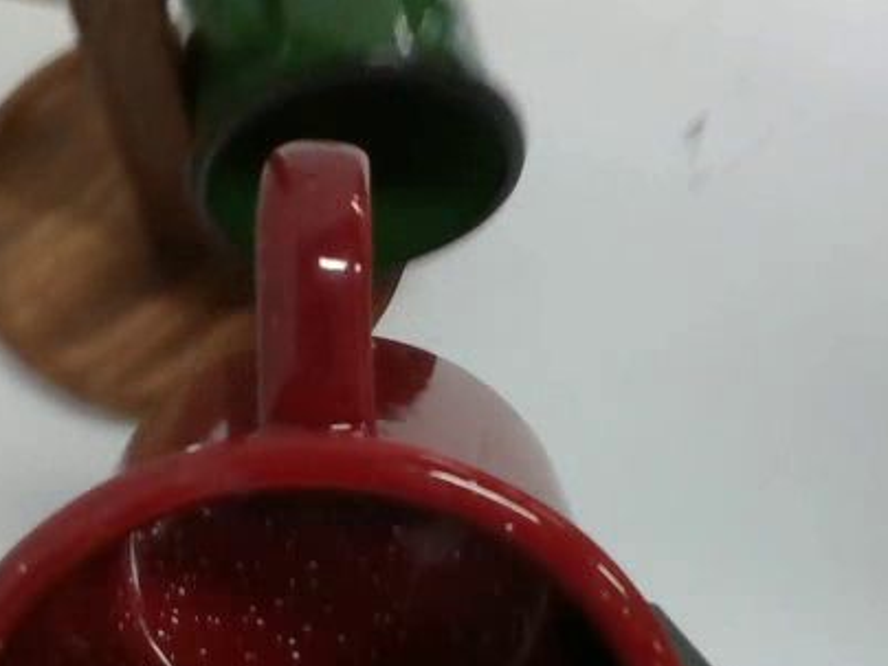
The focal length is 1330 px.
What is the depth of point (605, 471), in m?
0.447
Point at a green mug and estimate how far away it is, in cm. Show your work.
Location: (343, 108)
Edge pixels: (194, 139), (524, 139)
Size in pixels = 524 - 194 = 330 px
Physical size ~ 8.4 cm
Depth = focal length * physical size / size in pixels = 1330 * 8.4 / 330 = 33.9 cm
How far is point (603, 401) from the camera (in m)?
0.452
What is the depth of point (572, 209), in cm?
46.6
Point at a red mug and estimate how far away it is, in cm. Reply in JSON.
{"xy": [297, 660], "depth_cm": 22.4}
